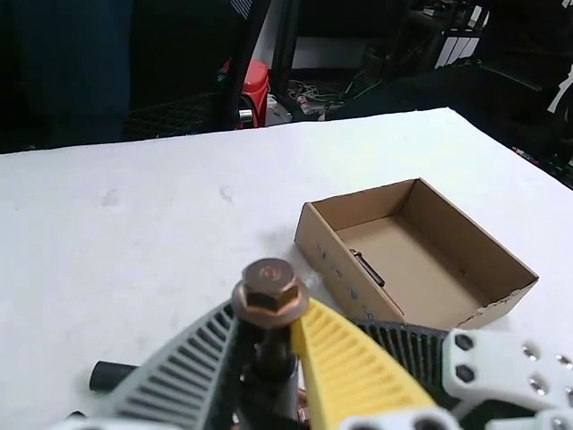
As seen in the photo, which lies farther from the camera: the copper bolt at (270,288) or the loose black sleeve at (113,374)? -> The loose black sleeve
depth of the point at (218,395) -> 8.5 centimetres
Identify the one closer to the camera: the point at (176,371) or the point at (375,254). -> The point at (176,371)
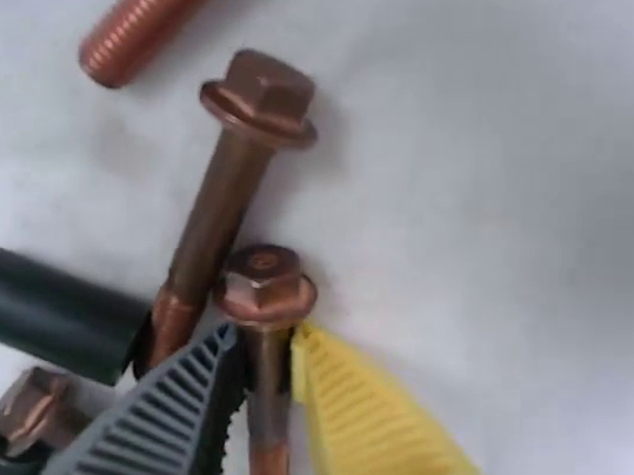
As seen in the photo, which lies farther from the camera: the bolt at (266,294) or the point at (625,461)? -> The point at (625,461)
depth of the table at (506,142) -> 10.9 centimetres
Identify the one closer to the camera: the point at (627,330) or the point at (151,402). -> The point at (151,402)
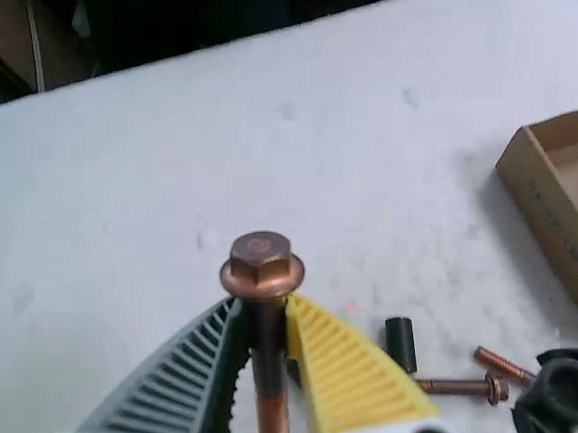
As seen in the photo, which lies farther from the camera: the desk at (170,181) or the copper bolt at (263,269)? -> The desk
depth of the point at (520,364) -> 28.0 centimetres
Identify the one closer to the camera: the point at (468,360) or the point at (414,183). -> The point at (468,360)
